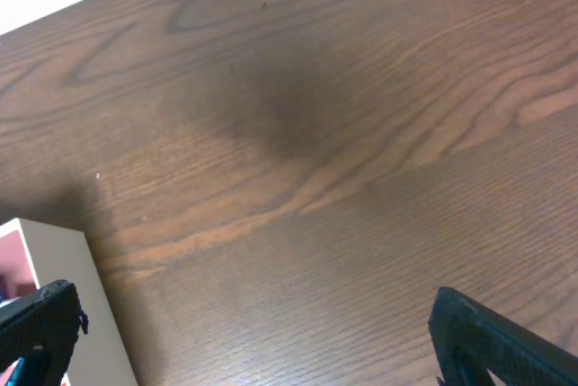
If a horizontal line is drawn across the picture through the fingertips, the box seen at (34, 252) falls above it.
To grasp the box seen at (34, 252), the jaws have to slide left.
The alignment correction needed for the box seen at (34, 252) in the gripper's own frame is 168 mm to the left and 95 mm down.
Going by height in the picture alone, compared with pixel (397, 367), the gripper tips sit higher.
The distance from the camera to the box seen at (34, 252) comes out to 281 mm.
